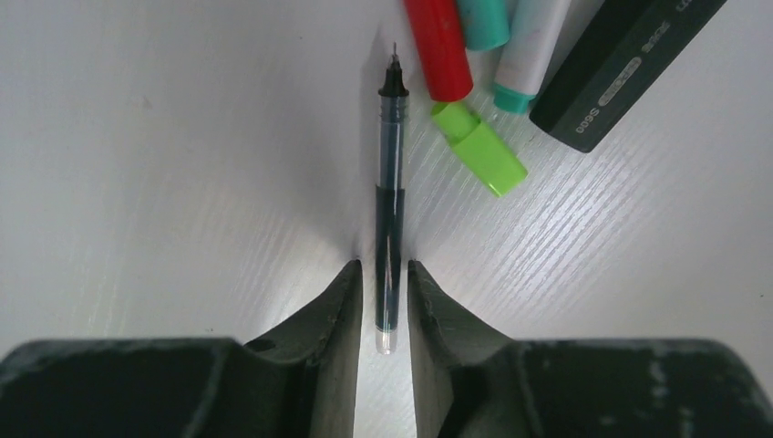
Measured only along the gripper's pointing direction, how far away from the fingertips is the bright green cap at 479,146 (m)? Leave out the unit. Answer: 0.009
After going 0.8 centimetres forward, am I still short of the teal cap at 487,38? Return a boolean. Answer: true
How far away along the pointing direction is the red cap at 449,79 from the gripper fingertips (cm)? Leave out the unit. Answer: 1.6
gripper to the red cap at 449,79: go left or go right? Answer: right
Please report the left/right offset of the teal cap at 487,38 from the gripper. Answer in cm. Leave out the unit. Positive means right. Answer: 2.7
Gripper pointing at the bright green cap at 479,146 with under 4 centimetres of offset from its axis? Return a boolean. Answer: false
